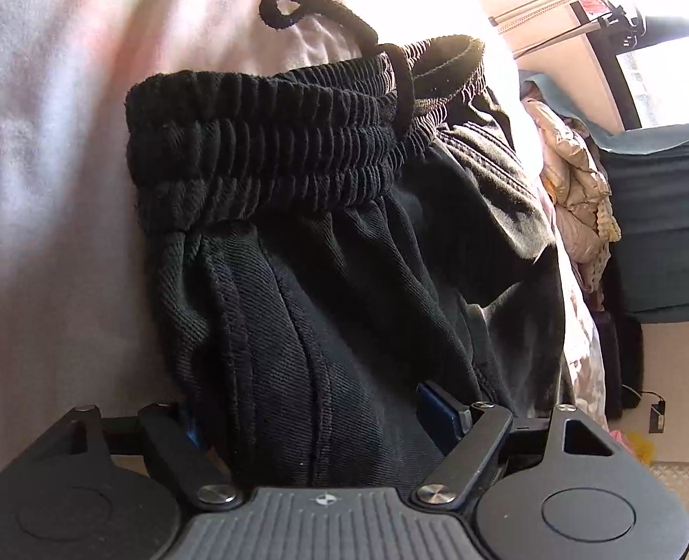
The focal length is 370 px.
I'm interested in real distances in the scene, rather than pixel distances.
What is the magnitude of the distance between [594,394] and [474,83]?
85.0 cm

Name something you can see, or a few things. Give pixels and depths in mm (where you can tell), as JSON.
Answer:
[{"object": "beige jacket", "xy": [575, 187], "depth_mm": 1130}, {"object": "ribbed elastic waistband", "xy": [260, 143]}, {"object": "black drawstring", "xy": [310, 11], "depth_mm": 171}]

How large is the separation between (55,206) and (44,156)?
20 mm

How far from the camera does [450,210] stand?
0.873ft

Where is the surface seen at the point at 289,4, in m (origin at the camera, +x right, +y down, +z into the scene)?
(-0.029, -0.157, 0.169)

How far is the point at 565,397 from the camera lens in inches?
17.90

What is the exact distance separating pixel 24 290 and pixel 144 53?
0.11 metres

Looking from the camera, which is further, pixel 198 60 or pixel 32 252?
pixel 198 60

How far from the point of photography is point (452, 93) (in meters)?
0.27

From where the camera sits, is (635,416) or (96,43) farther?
(635,416)

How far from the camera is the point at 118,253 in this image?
4.79 inches

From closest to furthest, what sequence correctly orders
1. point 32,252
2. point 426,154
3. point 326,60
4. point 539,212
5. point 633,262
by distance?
point 32,252 → point 326,60 → point 426,154 → point 539,212 → point 633,262

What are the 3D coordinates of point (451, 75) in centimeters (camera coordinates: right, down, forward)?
(9.0, -17.0, 26.7)

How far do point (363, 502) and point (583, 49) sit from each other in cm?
178.9

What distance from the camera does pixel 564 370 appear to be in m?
0.47

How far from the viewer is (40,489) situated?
4.4cm

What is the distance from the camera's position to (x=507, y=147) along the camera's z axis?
12.14 inches

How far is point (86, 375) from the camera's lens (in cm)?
10.8
